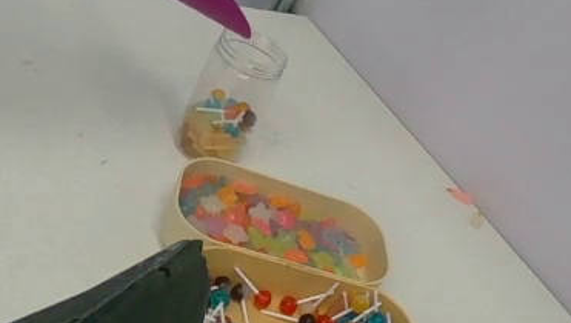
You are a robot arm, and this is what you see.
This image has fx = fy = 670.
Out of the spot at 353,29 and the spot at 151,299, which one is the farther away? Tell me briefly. That would be the spot at 353,29.
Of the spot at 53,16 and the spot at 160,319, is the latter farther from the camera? no
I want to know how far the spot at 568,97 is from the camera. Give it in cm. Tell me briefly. That's 70 cm.
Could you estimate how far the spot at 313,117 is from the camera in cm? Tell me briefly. Roughly 80 cm.
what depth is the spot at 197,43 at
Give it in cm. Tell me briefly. I'd estimate 82 cm.
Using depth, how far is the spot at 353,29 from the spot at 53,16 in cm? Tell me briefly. Straight line: 41 cm.
